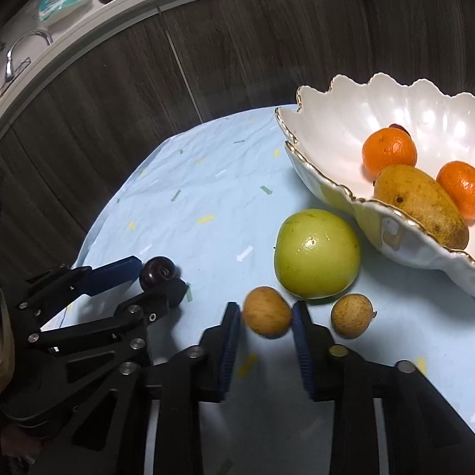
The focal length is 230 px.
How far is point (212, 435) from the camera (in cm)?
8.9
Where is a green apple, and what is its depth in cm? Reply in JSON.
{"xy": [318, 249], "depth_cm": 10.2}
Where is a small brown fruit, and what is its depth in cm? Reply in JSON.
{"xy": [266, 313], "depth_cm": 10.7}
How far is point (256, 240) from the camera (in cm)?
16.8
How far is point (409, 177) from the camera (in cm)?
11.3
